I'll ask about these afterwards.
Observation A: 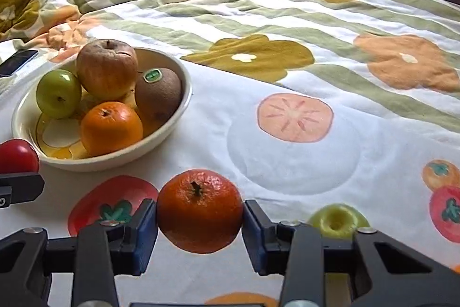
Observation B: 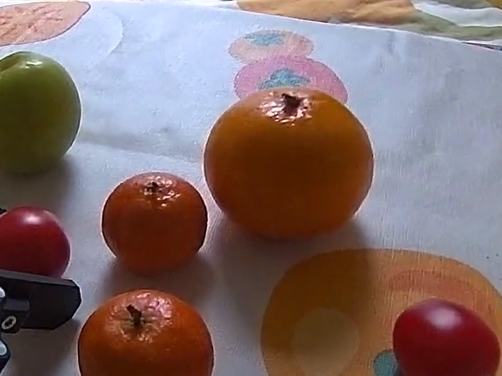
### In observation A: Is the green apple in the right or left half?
left

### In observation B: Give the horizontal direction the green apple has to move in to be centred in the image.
right

